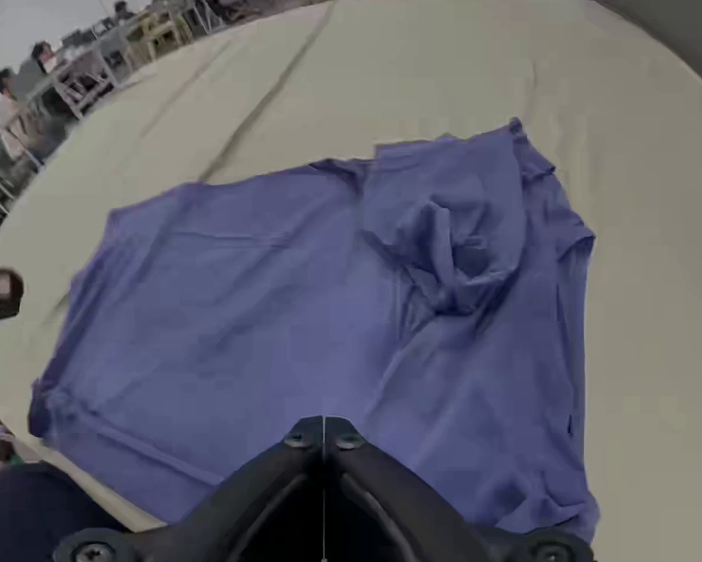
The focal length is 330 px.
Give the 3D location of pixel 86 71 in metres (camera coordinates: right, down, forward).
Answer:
(-1.522, -1.260, 1.272)

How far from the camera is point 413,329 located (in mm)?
238

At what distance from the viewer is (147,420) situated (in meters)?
0.237

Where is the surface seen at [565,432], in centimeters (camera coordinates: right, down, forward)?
(14.5, 9.8, 17.7)

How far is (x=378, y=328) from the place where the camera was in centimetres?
24.5

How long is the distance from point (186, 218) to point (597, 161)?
479mm

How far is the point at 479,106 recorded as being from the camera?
1.219ft

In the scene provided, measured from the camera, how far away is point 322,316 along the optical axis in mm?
258

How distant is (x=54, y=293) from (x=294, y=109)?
467 mm

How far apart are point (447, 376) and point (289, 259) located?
0.169 meters

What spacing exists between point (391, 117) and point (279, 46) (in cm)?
52.1

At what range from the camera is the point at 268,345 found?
0.254m

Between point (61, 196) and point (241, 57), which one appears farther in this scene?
point (241, 57)

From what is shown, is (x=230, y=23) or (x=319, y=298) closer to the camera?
(x=319, y=298)

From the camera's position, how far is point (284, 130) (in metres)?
0.428

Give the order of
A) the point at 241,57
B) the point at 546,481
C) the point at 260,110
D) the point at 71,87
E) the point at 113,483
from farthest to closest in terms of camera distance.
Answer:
the point at 71,87
the point at 241,57
the point at 260,110
the point at 113,483
the point at 546,481

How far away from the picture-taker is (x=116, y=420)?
0.242 metres

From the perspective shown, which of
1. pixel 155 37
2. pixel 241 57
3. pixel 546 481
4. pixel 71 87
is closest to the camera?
pixel 546 481

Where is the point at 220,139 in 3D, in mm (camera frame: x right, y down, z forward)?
(-200, -223, 461)

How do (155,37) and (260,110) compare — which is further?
(155,37)

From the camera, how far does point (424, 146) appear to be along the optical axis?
0.343 m

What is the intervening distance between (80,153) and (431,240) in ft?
3.315

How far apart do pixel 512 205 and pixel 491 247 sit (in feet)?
0.177
